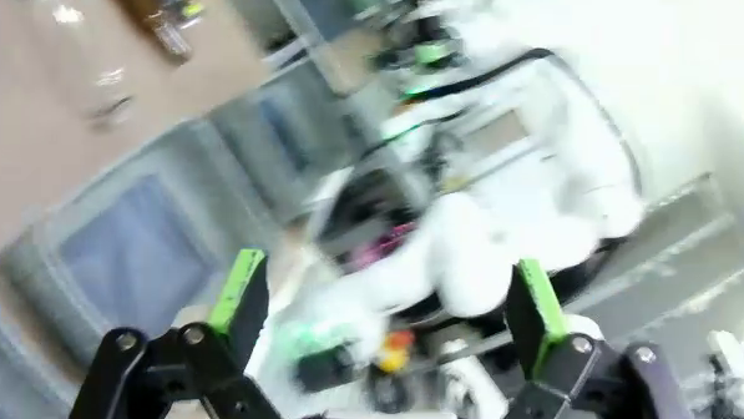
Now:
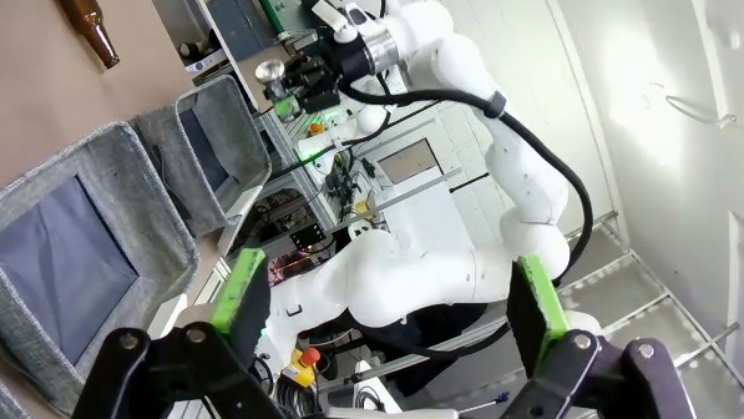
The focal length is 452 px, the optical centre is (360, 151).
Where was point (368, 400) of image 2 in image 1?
[453, 382]
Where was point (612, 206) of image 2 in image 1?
[705, 166]
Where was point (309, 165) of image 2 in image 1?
[394, 144]
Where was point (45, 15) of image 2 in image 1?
[105, 21]
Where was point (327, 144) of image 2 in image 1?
[412, 122]
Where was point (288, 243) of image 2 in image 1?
[379, 225]
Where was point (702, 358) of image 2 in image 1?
out of view
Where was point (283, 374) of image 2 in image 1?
[371, 359]
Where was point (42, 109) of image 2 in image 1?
[109, 113]
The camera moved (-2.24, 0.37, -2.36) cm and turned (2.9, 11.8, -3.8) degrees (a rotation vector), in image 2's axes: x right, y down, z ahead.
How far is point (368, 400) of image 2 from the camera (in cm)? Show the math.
Match in image 1: (453, 382)
Lens distortion: too large to triangulate
Estimated depth ~ 107.5 cm
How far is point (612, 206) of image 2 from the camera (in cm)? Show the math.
Match in image 1: (705, 166)
Lens distortion: too large to triangulate
Estimated depth ~ 360.7 cm
